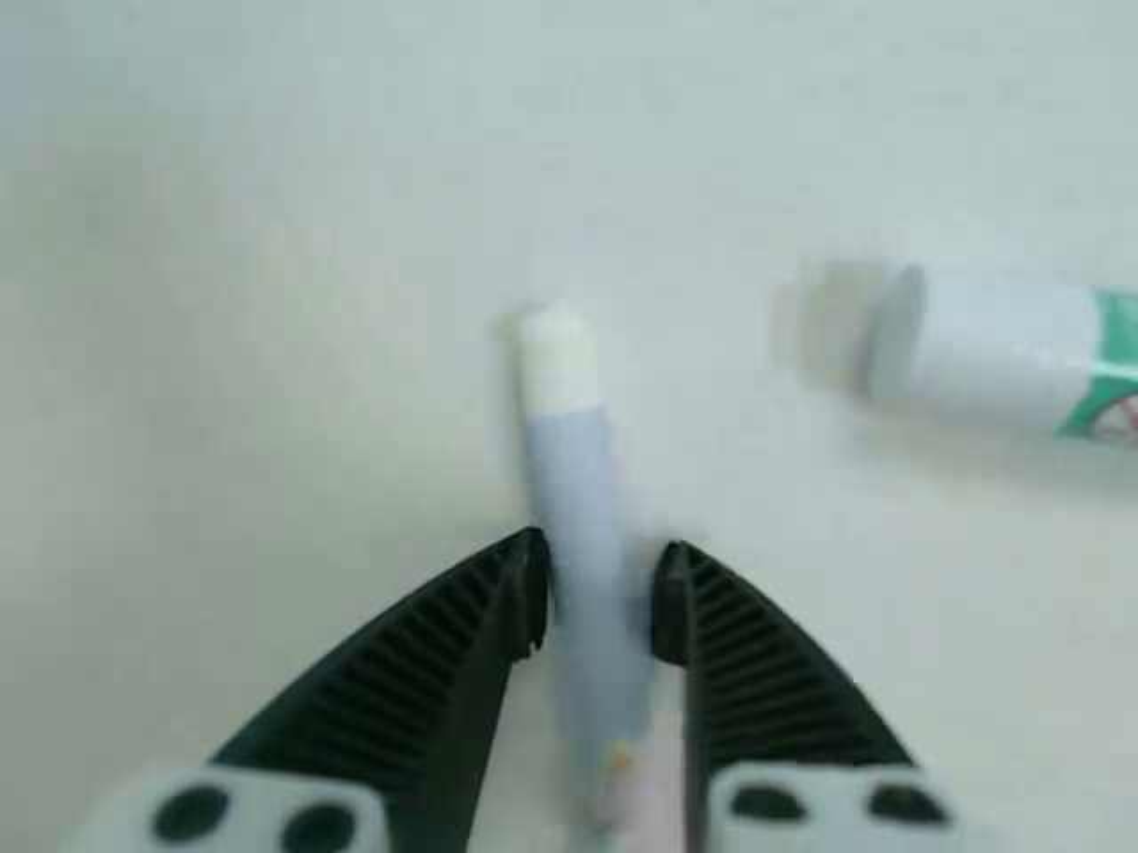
Question: What's the span of the lavender plastic pen along its longest direction? Roughly is fine. Tell me briefly.
Answer: Around 83mm, longest side.

Question: What's the actual width across the lavender plastic pen? Roughly is fine. Tell me briefly.
Answer: Around 12mm, I'd say.

